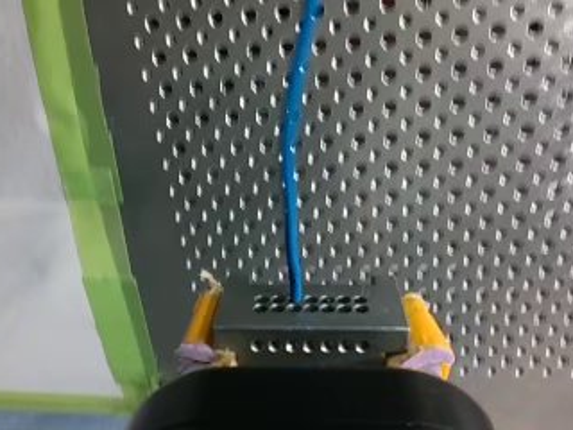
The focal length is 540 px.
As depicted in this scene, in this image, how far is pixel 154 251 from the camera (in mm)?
407

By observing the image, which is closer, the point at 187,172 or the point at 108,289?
the point at 187,172

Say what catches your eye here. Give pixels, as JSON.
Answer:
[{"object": "connector", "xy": [308, 332]}]

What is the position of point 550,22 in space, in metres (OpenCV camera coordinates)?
(0.146, -0.106, 0.297)

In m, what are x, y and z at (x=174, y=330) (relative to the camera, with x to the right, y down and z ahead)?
(-0.091, 0.094, 0.438)

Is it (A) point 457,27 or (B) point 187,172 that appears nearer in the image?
(A) point 457,27

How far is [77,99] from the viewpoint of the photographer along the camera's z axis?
0.364 meters

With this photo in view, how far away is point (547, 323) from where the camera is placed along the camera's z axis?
0.379 meters

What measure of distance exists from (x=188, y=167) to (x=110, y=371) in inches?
8.51

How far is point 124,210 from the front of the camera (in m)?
0.395

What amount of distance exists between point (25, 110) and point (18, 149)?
0.104 ft

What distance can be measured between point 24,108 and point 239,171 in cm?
15.1

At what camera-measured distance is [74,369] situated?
1.579 ft

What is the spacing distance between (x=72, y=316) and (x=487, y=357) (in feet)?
1.094

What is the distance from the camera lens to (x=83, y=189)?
1.289ft

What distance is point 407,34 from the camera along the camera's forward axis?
312 mm

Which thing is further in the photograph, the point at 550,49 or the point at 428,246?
the point at 428,246

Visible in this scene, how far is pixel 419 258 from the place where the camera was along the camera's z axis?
0.373 metres
